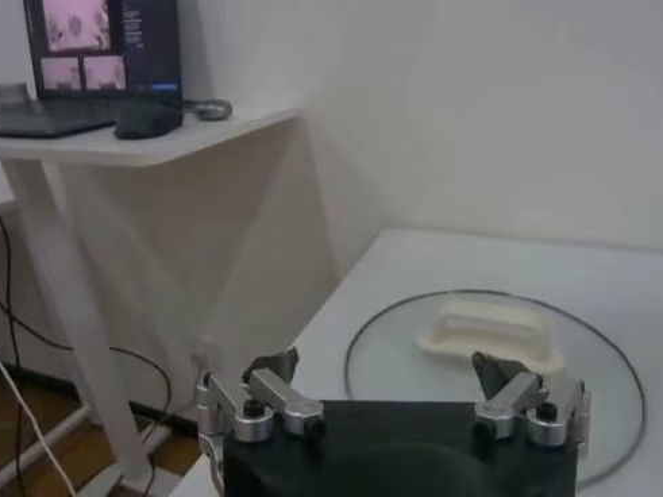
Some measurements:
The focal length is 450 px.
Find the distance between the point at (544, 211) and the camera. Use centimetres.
65.7 centimetres.
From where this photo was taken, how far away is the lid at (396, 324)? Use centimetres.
50.8 centimetres.
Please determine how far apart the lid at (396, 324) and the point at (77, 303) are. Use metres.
0.781 metres.
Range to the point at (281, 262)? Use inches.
36.0 inches.
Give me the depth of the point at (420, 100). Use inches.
26.7 inches.
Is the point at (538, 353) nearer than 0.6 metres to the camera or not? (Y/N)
Y.
